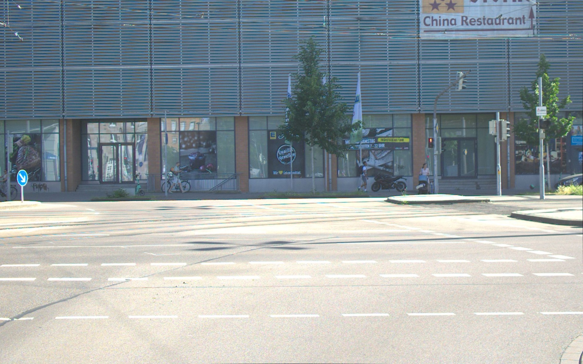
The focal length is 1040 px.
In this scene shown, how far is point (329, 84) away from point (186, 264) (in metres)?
40.3

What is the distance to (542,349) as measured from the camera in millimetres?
8776

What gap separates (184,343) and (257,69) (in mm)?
54312

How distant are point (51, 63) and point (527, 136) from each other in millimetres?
28700

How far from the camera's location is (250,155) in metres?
63.2

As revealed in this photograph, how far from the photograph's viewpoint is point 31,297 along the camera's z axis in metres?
11.5

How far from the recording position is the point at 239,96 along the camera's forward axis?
205 ft

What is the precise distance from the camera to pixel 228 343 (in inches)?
349

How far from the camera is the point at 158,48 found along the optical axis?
2474 inches

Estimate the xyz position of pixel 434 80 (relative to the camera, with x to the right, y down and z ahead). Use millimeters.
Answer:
(8657, -5783, 62145)

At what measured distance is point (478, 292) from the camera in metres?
12.2

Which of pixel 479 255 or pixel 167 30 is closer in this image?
pixel 479 255

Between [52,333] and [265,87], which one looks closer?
[52,333]

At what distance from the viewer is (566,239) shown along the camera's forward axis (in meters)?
19.2

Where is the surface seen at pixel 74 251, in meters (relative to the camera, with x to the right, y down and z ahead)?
(-3.50, 1.19, 16.97)

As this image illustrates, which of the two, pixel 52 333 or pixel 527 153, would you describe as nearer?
pixel 52 333

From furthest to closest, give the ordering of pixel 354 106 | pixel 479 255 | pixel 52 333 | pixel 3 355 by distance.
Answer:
1. pixel 354 106
2. pixel 479 255
3. pixel 52 333
4. pixel 3 355

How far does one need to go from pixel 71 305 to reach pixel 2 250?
6.49 m

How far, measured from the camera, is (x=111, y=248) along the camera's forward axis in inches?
703

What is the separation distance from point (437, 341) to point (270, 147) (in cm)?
5431

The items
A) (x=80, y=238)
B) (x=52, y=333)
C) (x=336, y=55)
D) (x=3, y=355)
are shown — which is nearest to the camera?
(x=3, y=355)

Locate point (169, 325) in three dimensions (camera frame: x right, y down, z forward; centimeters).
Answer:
(-112, 136, 970)

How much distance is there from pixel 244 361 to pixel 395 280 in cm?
531
